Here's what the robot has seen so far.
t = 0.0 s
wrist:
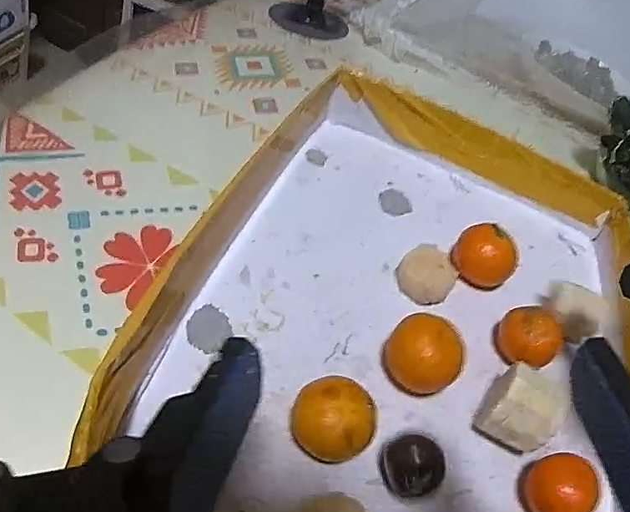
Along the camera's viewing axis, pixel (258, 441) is 19.6 cm out.
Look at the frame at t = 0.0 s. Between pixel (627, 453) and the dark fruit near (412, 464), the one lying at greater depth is the dark fruit near (412, 464).
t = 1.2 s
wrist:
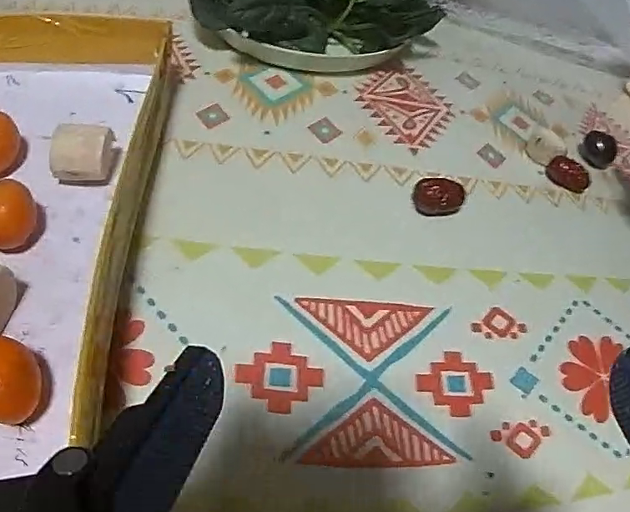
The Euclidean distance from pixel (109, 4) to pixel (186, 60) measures 11.5 cm.
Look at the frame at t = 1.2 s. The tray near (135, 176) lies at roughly 23.4 cm from the camera.
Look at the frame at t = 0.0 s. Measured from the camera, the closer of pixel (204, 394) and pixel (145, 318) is pixel (204, 394).
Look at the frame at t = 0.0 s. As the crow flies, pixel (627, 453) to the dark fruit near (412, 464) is 12.2 cm.
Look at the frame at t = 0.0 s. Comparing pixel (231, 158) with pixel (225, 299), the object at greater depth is pixel (231, 158).
